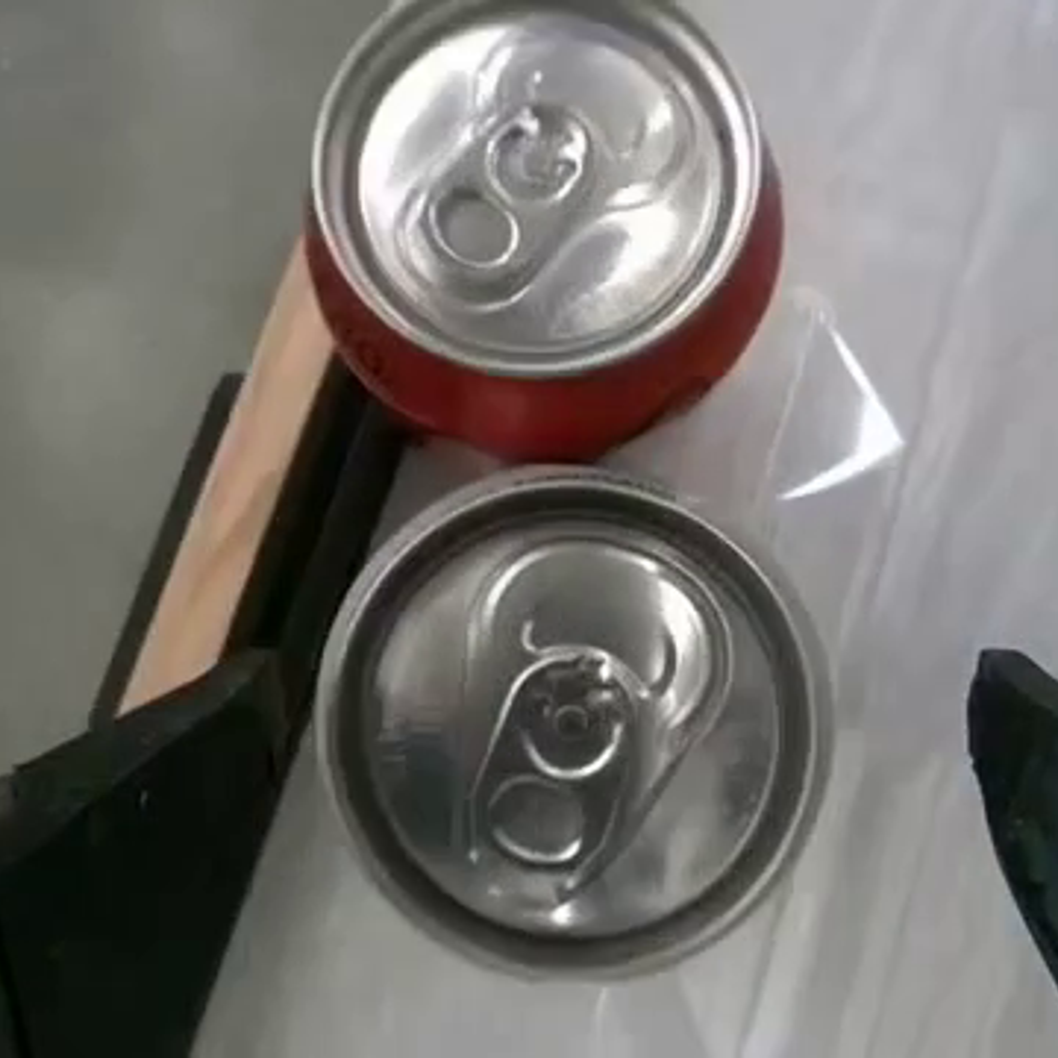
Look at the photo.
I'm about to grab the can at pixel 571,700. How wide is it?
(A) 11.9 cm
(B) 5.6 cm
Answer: (B)
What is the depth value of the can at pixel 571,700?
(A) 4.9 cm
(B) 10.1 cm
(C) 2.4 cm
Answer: (B)
